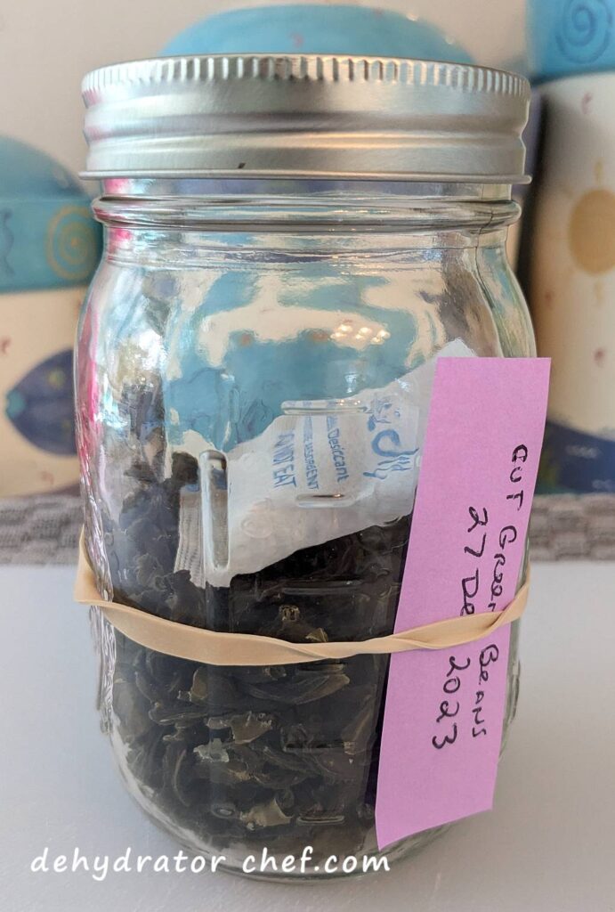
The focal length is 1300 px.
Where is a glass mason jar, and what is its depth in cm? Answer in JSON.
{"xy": [268, 380], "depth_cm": 23.7}
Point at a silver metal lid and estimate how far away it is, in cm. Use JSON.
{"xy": [304, 120], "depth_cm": 19.0}
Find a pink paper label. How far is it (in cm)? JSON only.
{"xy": [459, 583], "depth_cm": 21.8}
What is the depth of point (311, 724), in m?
0.219
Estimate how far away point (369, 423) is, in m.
0.219
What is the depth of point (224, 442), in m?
0.230
